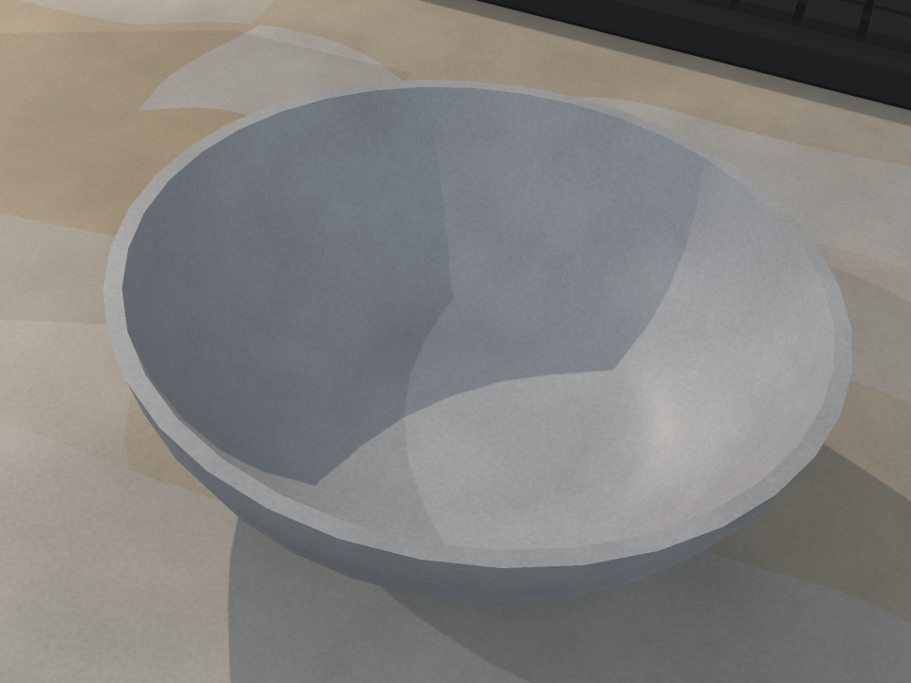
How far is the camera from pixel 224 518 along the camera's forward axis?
0.209 meters

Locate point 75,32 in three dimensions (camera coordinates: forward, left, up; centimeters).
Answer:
(33.1, 10.8, 8.8)

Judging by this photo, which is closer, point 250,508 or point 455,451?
point 250,508

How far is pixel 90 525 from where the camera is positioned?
205mm

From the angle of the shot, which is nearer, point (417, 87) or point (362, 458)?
point (362, 458)

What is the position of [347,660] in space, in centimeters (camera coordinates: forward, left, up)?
(18.9, 1.8, -5.2)

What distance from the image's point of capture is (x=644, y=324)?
0.241m

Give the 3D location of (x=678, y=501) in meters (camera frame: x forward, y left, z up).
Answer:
(0.204, -0.039, -0.028)

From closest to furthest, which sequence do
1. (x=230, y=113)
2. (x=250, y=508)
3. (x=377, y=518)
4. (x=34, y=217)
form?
(x=250, y=508) < (x=377, y=518) < (x=34, y=217) < (x=230, y=113)

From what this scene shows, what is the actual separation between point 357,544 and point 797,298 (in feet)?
0.333

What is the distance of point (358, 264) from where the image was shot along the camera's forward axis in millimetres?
248

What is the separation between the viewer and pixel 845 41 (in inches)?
13.29

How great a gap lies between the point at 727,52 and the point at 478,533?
0.200 meters

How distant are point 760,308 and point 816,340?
2.1 centimetres

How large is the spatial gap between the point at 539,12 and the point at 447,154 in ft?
0.415

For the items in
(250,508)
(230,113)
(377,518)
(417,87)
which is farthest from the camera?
(230,113)

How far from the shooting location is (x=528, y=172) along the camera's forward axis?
0.253 metres

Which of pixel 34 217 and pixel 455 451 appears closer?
pixel 455 451

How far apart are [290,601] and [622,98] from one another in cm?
19.0

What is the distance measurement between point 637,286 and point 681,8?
0.446ft

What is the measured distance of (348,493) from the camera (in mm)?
210

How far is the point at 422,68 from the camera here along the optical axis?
0.333 meters

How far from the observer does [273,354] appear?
0.229 m
